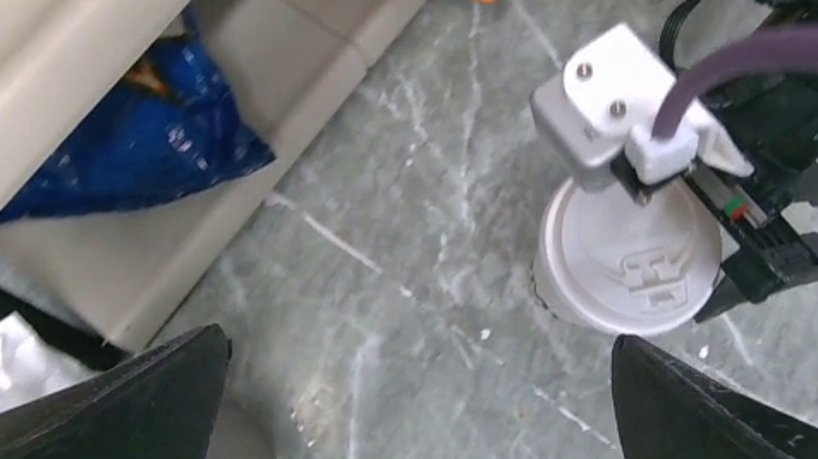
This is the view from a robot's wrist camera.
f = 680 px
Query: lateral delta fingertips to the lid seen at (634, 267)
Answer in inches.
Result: right: 3.6 in
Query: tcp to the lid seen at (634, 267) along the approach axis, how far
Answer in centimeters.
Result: 11.7 cm
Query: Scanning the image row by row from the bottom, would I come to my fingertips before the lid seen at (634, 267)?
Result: yes
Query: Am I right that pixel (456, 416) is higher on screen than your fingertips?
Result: no
